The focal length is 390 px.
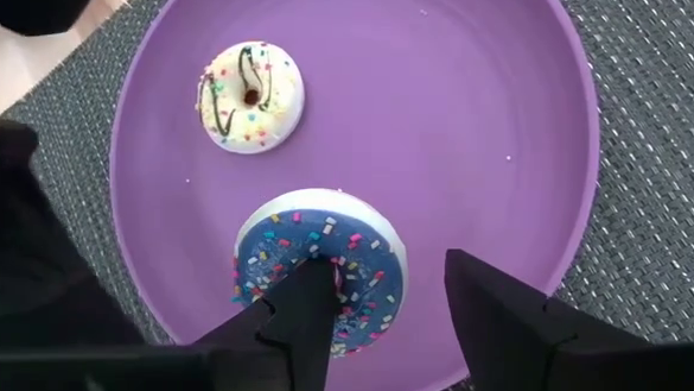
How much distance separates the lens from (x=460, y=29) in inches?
5.81

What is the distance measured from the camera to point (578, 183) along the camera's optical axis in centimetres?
12.3

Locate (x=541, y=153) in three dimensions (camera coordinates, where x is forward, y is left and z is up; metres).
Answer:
(0.133, -0.068, 0.015)

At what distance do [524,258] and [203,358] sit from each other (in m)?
0.121

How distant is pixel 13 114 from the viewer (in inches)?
9.26

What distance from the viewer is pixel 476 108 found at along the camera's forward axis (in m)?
0.146

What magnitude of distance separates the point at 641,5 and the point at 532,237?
0.314 feet

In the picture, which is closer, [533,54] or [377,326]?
[377,326]

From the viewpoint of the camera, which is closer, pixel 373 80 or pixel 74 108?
pixel 373 80

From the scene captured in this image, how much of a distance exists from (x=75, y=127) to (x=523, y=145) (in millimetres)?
234

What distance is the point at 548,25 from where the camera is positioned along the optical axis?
0.421ft

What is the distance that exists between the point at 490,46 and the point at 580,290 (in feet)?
0.313

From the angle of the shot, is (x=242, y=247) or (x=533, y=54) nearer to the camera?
(x=242, y=247)

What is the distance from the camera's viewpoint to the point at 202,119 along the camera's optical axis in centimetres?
16.9

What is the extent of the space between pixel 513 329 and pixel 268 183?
4.94 inches

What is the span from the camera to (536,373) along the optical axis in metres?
0.062

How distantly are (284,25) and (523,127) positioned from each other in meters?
0.110

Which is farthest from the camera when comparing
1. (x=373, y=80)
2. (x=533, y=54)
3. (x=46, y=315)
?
(x=373, y=80)

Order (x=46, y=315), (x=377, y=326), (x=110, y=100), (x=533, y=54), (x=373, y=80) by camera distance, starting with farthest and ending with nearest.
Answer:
1. (x=110, y=100)
2. (x=373, y=80)
3. (x=533, y=54)
4. (x=377, y=326)
5. (x=46, y=315)

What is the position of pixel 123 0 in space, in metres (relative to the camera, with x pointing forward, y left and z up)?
(0.215, 0.124, 0.108)

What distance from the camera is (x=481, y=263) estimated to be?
9.4 cm

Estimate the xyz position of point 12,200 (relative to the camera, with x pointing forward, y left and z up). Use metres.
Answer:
(0.094, 0.081, -0.001)

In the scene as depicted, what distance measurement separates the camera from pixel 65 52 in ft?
0.743
